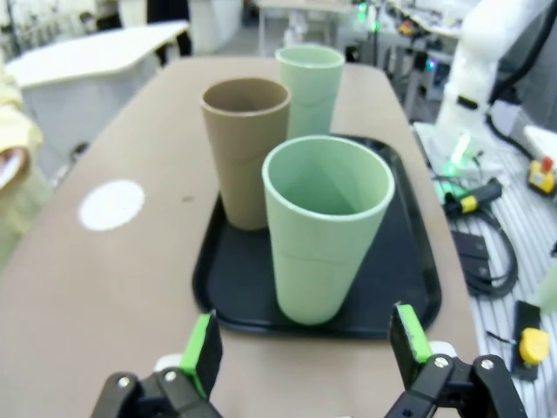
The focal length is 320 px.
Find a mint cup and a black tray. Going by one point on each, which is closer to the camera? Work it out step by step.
Mint cup: at (329, 187), depth ≈ 25.9 cm
Black tray: at (232, 274), depth ≈ 33.5 cm
Comparison: 25.9 < 33.5
Closer: mint cup
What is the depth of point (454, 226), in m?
0.59
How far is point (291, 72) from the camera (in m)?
0.35
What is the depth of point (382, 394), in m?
0.25
